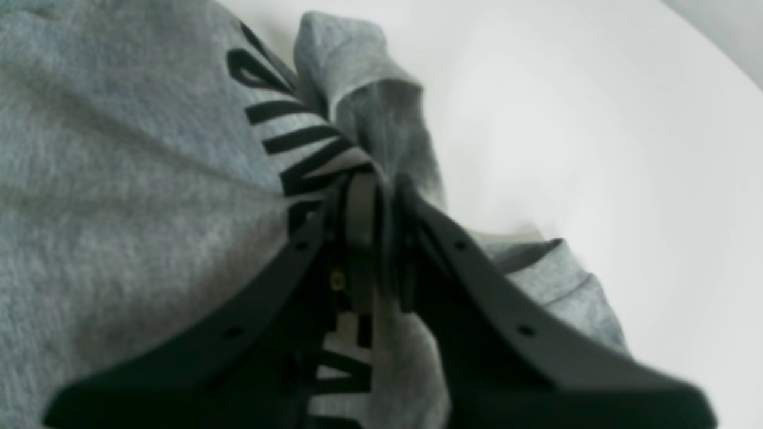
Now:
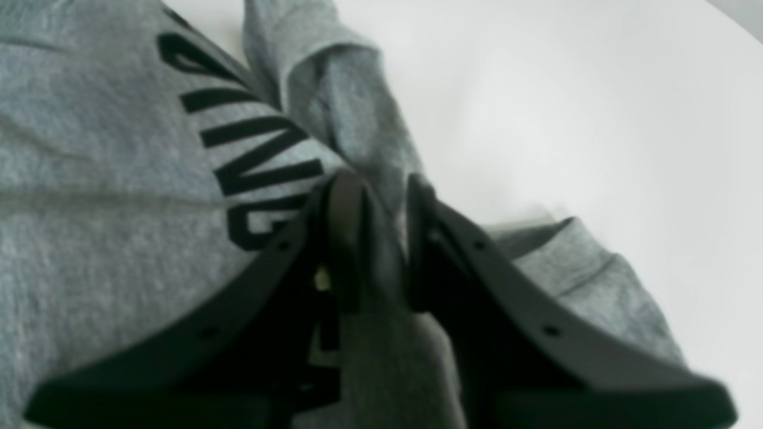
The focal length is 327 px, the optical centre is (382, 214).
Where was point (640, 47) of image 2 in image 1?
[654, 90]
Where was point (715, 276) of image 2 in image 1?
[684, 307]
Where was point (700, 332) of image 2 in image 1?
[665, 354]
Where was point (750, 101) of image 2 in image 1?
[741, 154]
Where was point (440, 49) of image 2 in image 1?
[475, 69]
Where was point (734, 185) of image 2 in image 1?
[714, 229]
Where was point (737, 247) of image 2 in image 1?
[707, 284]
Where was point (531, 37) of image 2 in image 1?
[558, 68]
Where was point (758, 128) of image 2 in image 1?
[743, 180]
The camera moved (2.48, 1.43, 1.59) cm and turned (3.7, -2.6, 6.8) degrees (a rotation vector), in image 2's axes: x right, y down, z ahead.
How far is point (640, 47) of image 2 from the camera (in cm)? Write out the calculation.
In image 1: (654, 90)
Lens distortion: small
With the camera's turn undone = (654, 90) rotated by (-3.7, 2.6, -6.8) degrees = (657, 77)
Shift in y = 77 - 47 = 30 px
Pixels from centre = 77 - 214 = -137 px
Depth = (focal length * move down - pixels from centre * move ahead) / shift = (327 * 1.43 - (-137) * 1.59) / 30 = (467.61 - (-217.83)) / 30 = 685.44 / 30 = 22.8 cm
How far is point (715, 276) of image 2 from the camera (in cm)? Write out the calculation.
In image 1: (684, 307)
Lens distortion: small
With the camera's turn undone = (684, 307) rotated by (-3.7, 2.6, -6.8) degrees = (729, 295)
Shift in y = 295 - 276 = 19 px
Pixels from centre = 295 - 214 = 81 px
Depth = (focal length * move down - pixels from centre * move ahead) / shift = (327 * 1.43 - 81 * 1.59) / 19 = (467.61 - 128.79) / 19 = 338.82 / 19 = 17.8 cm
